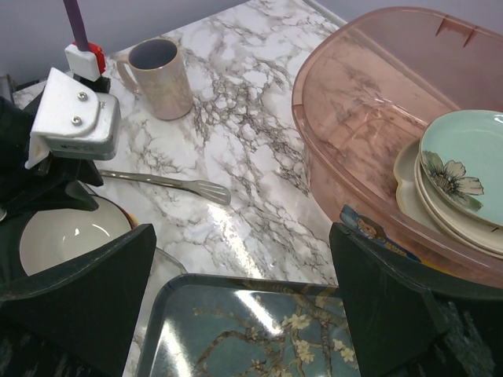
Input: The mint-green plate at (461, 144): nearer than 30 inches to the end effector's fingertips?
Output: Yes.
